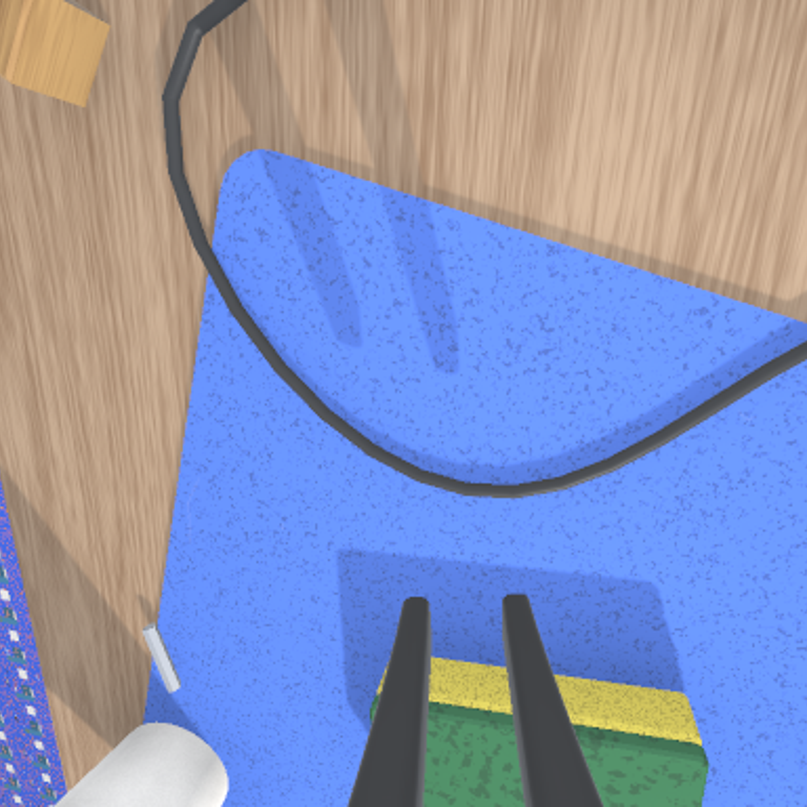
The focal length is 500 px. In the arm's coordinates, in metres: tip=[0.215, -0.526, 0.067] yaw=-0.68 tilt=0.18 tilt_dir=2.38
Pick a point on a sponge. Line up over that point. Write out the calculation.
Sponge: at (608, 719)
Going straight down, the gripper lands at: (483, 541)
Error right in the picture: about 0.040 m
Error up in the picture: about -0.049 m
Picture right, in the arm's axes = (cos(yaw), sin(yaw)) = (cos(-0.68), sin(-0.68)) = (0.778, -0.629)
Picture up, in the arm's axes = (-sin(yaw), cos(yaw)) = (0.629, 0.778)
Move = error right * picture right + error up * picture up = 0.040 * (0.778, -0.629) + (-0.049) * (0.629, 0.778) = (0.000, -0.063) m
Target = tip + move = (0.215, -0.526) + (0.000, -0.063) = (0.215, -0.589) m
Distance to move = sqrt(0.000^2 + (-0.063)^2) = 0.063 m
Lined up before moving (within 0.02 m)? 0.063 >= 0.02, so no
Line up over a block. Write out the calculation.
Block: at (30, 43)
Going straight down, the gripper lands at: (483, 541)
Error right in the picture: about -0.112 m
Error up in the picture: about 0.148 m
Picture right, in the arm's axes = (cos(yaw), sin(yaw)) = (cos(-0.68), sin(-0.68)) = (0.778, -0.629)
Picture up, in the arm's axes = (-sin(yaw), cos(yaw)) = (0.629, 0.778)
Move = error right * picture right + error up * picture up = -0.112 * (0.778, -0.629) + 0.148 * (0.629, 0.778) = (0.006, 0.186) m
Target = tip + move = (0.215, -0.526) + (0.006, 0.186) = (0.221, -0.340) m
Distance to move = sqrt(0.006^2 + 0.186^2) = 0.186 m
Lined up before moving (within 0.02 m)? 0.186 >= 0.02, so no
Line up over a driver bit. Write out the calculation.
Driver bit: at (162, 656)
Going straight down, the gripper lands at: (483, 541)
Error right in the picture: about -0.131 m
Error up in the picture: about -0.060 m
Picture right, in the arm's axes = (cos(yaw), sin(yaw)) = (cos(-0.68), sin(-0.68)) = (0.778, -0.629)
Picture up, in the arm's axes = (-sin(yaw), cos(yaw)) = (0.629, 0.778)
Move = error right * picture right + error up * picture up = -0.131 * (0.778, -0.629) + (-0.060) * (0.629, 0.778) = (-0.140, 0.036) m
Target = tip + move = (0.215, -0.526) + (-0.140, 0.036) = (0.075, -0.490) m
Distance to move = sqrt((-0.140)^2 + 0.036^2) = 0.145 m
Lined up before moving (within 0.02 m)? 0.145 >= 0.02, so no
